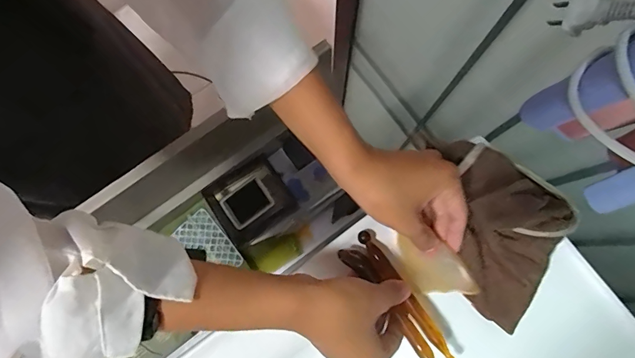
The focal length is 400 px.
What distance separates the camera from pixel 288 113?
310mm

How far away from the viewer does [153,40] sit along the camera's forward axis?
880 mm

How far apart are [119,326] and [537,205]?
1.136 feet

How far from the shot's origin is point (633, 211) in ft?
1.217

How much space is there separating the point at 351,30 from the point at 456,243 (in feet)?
1.251

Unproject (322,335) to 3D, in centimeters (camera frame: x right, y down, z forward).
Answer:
(0.3, 10.8, 27.2)

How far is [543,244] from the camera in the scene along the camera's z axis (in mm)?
367

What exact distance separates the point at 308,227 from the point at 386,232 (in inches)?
10.03

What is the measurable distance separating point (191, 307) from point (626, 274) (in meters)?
0.426

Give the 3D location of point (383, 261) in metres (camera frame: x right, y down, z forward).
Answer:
(0.062, 0.077, 0.373)

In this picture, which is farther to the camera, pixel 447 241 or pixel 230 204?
pixel 230 204

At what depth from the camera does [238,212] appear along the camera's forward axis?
59.0 centimetres

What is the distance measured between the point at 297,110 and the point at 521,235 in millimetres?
240

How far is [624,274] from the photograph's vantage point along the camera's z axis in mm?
407

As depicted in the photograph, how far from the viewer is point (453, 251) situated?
0.360 metres

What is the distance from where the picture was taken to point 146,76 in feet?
2.720

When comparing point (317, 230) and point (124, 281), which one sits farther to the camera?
point (317, 230)

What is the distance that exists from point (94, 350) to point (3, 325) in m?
0.049

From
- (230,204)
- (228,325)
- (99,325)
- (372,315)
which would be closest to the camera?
(99,325)

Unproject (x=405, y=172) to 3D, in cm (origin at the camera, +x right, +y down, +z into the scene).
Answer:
(6.9, -0.5, 30.9)

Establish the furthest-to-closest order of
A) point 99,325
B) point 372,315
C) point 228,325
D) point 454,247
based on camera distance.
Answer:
point 454,247 → point 372,315 → point 228,325 → point 99,325

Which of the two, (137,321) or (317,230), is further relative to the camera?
(317,230)

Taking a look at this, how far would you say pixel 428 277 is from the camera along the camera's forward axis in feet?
1.220
